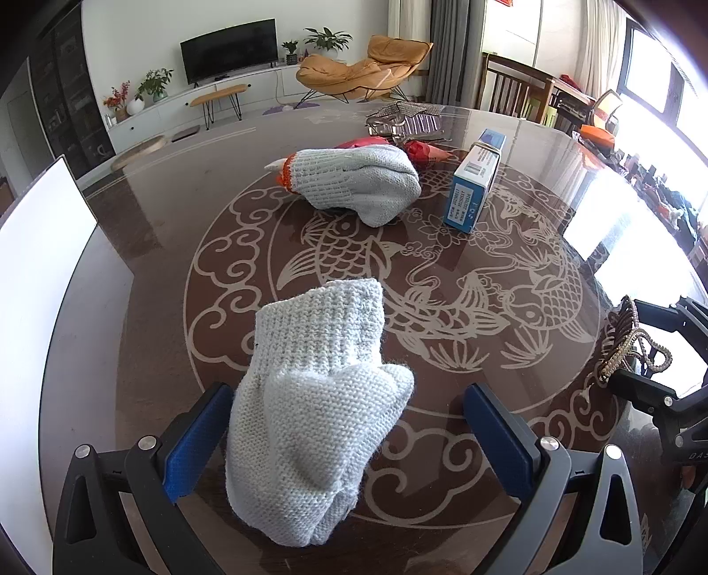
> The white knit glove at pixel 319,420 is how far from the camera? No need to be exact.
That's 0.06 m.
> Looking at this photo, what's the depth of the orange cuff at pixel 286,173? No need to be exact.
Close to 0.16 m.
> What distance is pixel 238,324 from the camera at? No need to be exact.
Estimated at 0.13 m.
